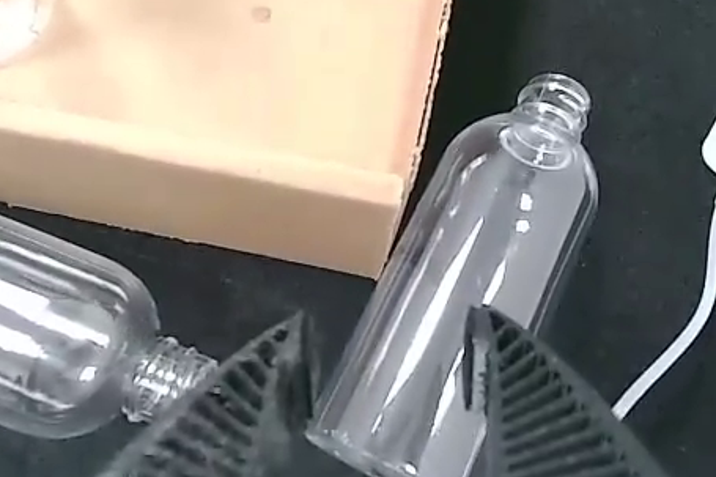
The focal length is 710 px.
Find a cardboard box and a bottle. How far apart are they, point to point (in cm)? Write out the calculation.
Cardboard box: at (227, 87), depth ≈ 21.0 cm
Bottle: at (502, 214), depth ≈ 16.6 cm
Difference across the image ≈ 8.4 cm
Depth difference = 21.0 − 16.6 = 4.4 cm
Total distance = √(difference across the image² + depth difference²) = √(8.4² + 4.4²) = 9.5 cm
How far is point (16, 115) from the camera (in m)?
0.151
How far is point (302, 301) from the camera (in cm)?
19.0
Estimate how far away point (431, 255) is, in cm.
16.5
